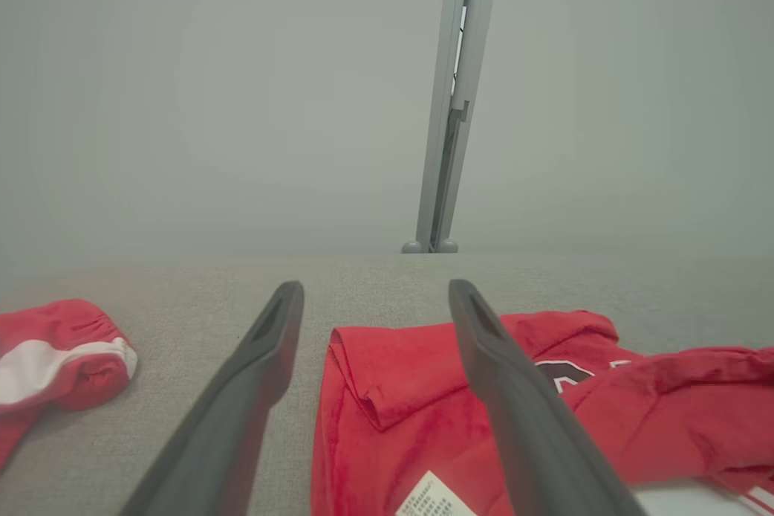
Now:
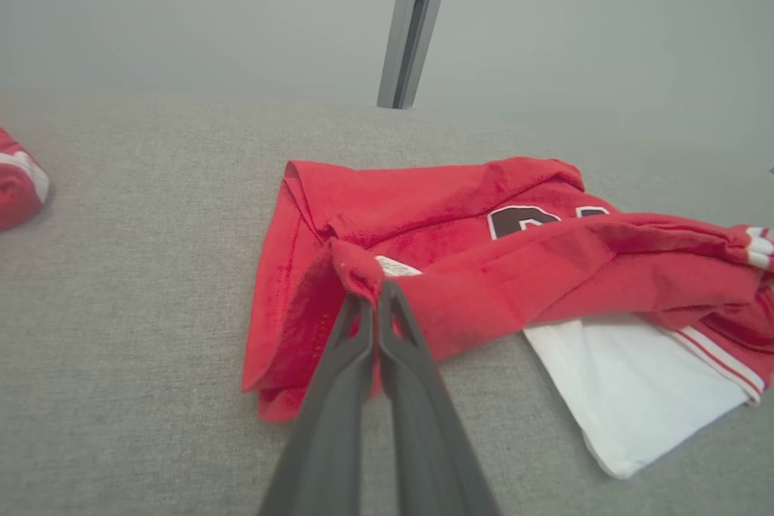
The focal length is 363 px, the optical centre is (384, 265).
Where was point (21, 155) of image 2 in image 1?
[118, 341]
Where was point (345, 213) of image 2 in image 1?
[383, 384]
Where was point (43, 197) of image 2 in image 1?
[131, 374]
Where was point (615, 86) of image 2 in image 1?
[644, 202]
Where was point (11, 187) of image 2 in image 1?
[109, 372]
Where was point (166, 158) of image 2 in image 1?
[232, 328]
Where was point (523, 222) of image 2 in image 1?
[558, 380]
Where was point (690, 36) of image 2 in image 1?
[709, 151]
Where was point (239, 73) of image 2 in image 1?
[295, 225]
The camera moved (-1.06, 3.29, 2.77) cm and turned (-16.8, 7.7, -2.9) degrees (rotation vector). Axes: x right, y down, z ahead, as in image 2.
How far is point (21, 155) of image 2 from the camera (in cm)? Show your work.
Same point in image 1: (118, 341)
Lens distortion: too large to triangulate
Estimated depth ~ 18.2 cm
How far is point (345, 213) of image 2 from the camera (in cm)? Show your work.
Same point in image 1: (383, 384)
Lens distortion: small
Without the rotation = (383, 384) rotated by (16.8, -7.7, 2.9) degrees = (332, 273)
Shift in y = 273 - 213 = 60 px
Pixels from centre = 273 - 265 = 8 px
Depth = (focal length * move down - pixels from centre * move ahead) / shift = (363 * 3.29 - 8 * 2.77) / 60 = (1194.27 - 22.16) / 60 = 1172.11 / 60 = 19.5 cm
